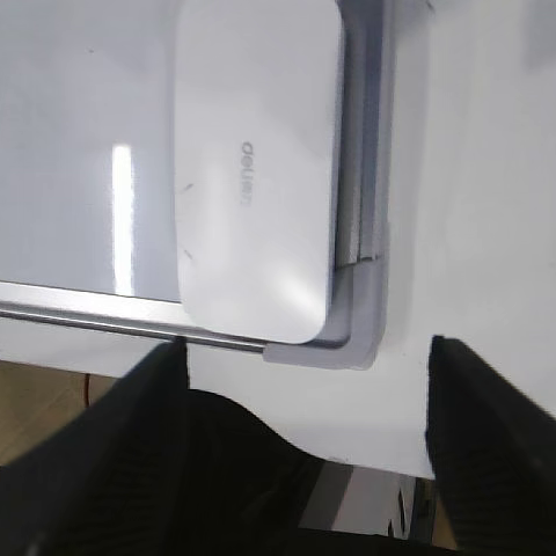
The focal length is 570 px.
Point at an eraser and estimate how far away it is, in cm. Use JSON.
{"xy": [255, 174], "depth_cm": 20.7}
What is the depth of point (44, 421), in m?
1.39
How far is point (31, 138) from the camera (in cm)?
26.7
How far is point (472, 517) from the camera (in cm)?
9.4
